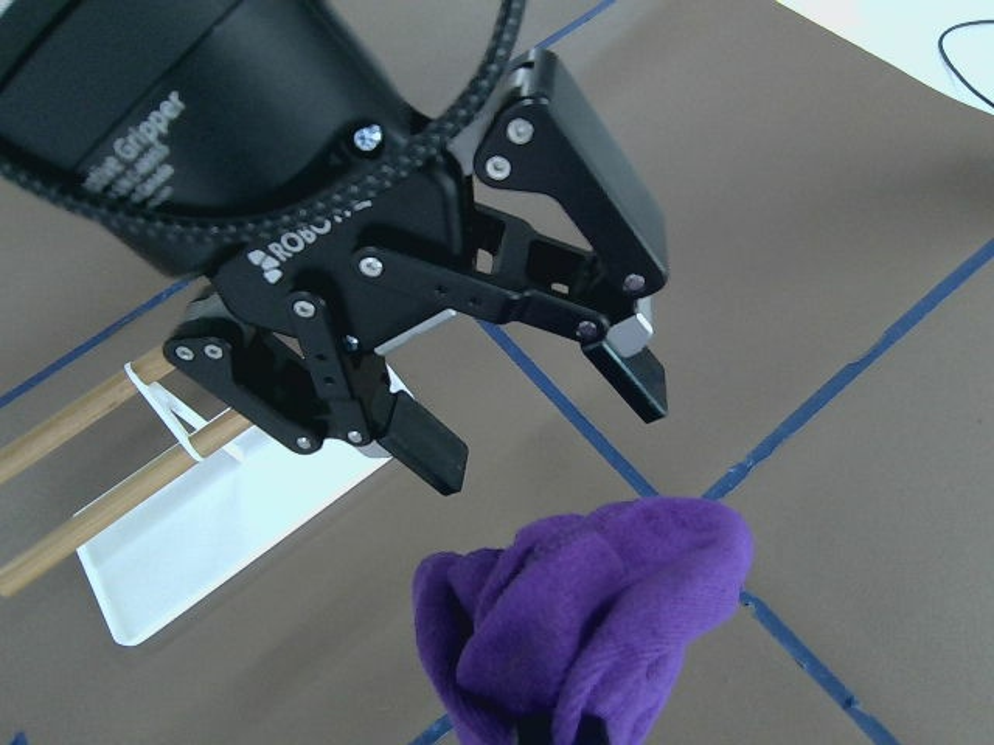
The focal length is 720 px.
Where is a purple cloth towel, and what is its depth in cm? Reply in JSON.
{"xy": [567, 624], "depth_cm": 15.9}
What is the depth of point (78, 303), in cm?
60.2
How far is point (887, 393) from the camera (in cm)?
46.4
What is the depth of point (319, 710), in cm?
42.4
